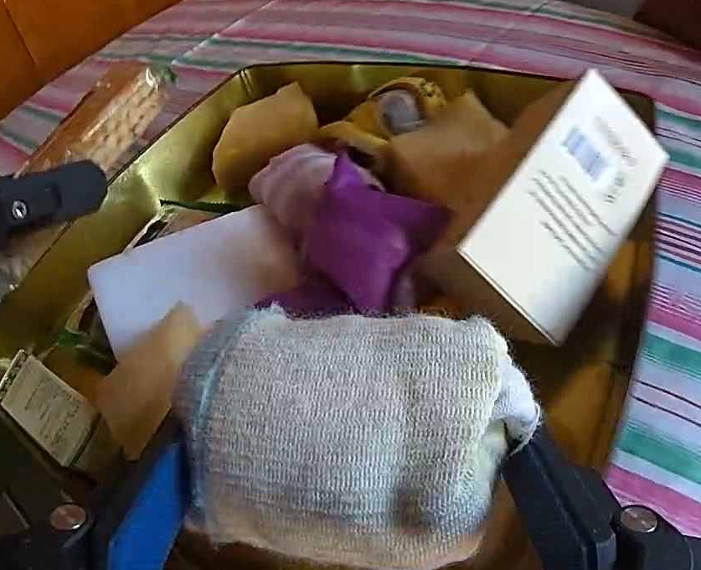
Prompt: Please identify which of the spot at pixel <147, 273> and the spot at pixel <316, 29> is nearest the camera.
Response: It's the spot at pixel <147, 273>.

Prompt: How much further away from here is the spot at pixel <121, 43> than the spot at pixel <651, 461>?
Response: About 47.8 centimetres further away.

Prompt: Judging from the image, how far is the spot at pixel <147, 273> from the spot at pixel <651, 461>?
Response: Approximately 22.4 centimetres.

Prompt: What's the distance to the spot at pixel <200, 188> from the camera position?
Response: Depth: 33.5 centimetres.

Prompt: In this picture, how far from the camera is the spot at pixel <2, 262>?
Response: It's about 14.7 centimetres away.

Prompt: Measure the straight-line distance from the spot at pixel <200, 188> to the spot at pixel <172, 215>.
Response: 6.2 centimetres or so.

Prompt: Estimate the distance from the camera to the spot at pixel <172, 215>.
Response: Roughly 27.9 centimetres from the viewpoint.

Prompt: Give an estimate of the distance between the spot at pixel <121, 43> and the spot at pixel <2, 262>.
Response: Estimated: 63.8 centimetres.

